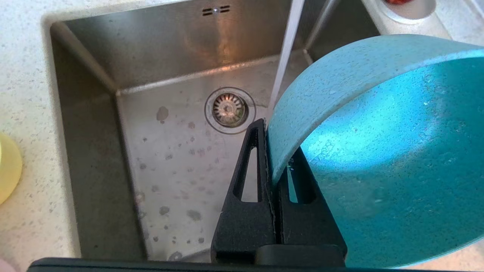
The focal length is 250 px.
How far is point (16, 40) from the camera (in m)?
0.334
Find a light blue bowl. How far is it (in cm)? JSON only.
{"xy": [379, 110], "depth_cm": 14.2}
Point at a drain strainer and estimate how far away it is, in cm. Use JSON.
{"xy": [229, 104], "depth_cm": 60.0}
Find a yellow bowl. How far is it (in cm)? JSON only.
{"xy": [10, 159], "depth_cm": 25.3}
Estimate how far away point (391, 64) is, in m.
0.074
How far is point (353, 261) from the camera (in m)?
0.125
